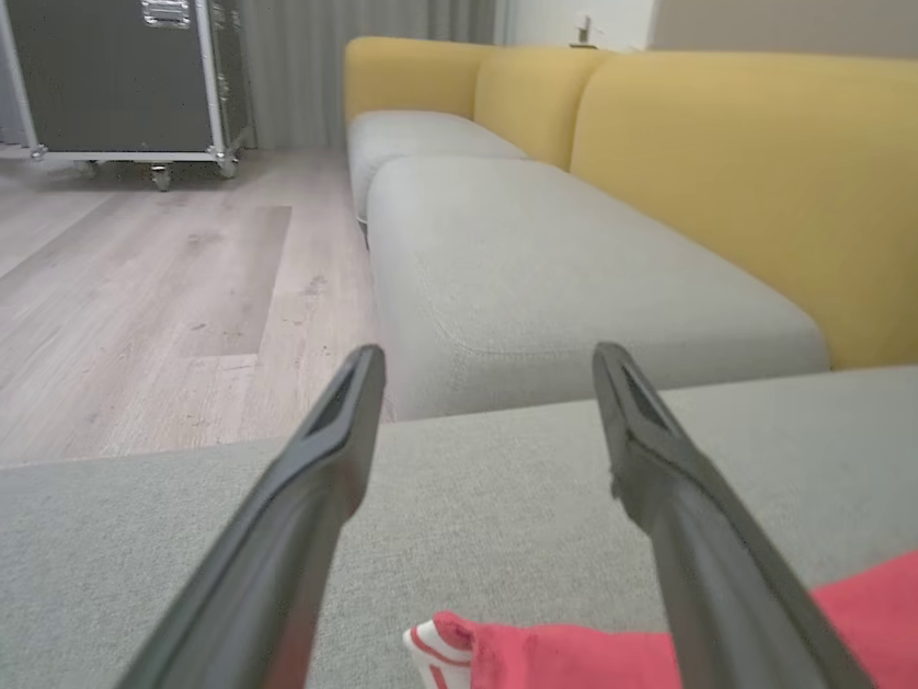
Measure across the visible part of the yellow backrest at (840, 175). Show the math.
True size: about 45.4 cm
Opposite edges: (830, 351), (847, 58)
Apparent size = sqrt((847 - 830)^2 + (351 - 58)^2) = 293 px
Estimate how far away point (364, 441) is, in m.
0.089
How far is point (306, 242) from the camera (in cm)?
183.7
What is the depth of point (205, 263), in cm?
160.7
